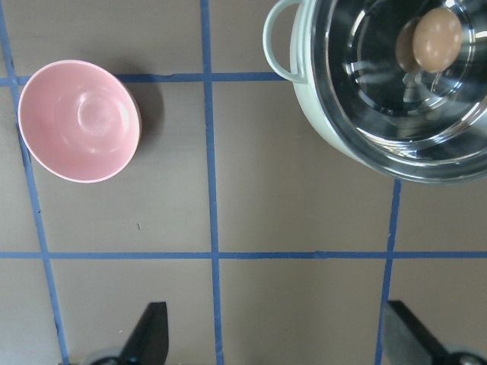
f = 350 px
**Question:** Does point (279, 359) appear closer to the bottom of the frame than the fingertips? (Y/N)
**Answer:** Y.

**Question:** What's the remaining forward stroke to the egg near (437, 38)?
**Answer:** About 19 centimetres along the axis.

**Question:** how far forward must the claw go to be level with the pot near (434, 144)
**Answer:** 20 centimetres in the pointing direction.

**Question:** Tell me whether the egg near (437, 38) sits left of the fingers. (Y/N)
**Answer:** N.

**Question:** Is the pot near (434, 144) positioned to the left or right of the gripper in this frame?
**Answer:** Confirmed: right.

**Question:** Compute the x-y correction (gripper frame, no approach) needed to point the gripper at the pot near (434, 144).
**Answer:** To line the gripper up with the pot near (434, 144) in its own frame, it should move 18 centimetres to the right and 8 centimetres up.

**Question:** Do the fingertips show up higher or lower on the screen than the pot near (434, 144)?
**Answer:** The fingertips are lower in the image.

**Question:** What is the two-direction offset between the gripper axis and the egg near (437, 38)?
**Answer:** You'd move 17 centimetres to the right and 18 centimetres up.

